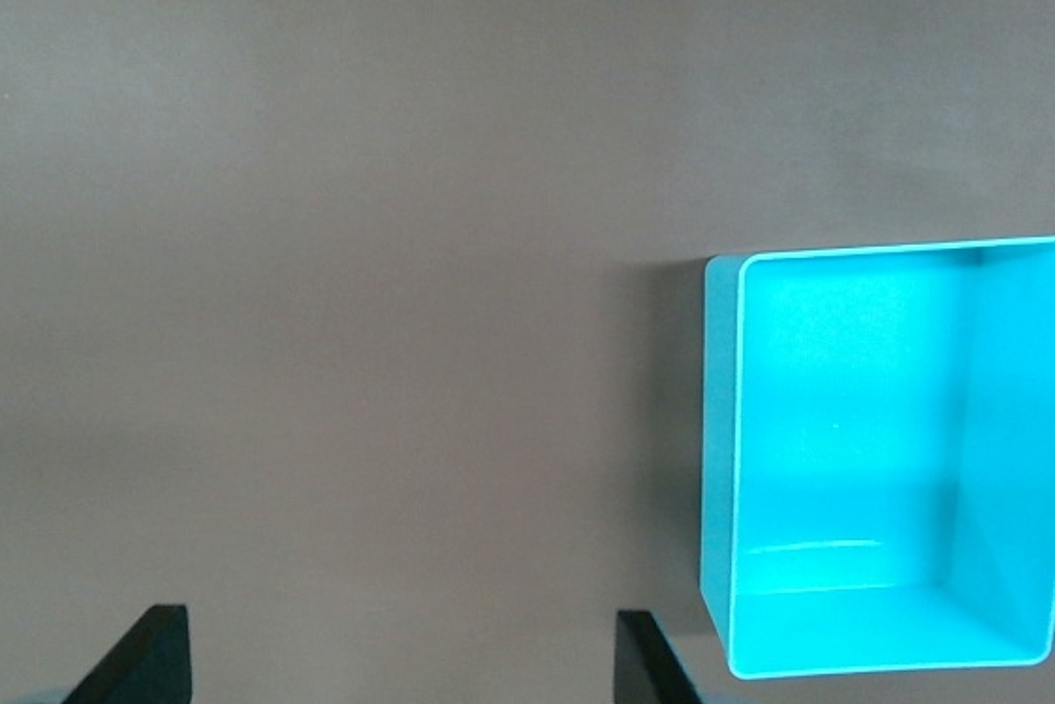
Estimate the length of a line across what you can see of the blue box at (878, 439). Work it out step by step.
Real size ≈ 32.6 cm
Edges: (878, 247), (878, 669)
Size in the image = 669 - 247 = 422 px
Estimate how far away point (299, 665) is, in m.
0.666
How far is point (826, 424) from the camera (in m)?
0.608
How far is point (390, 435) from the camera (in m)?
0.614
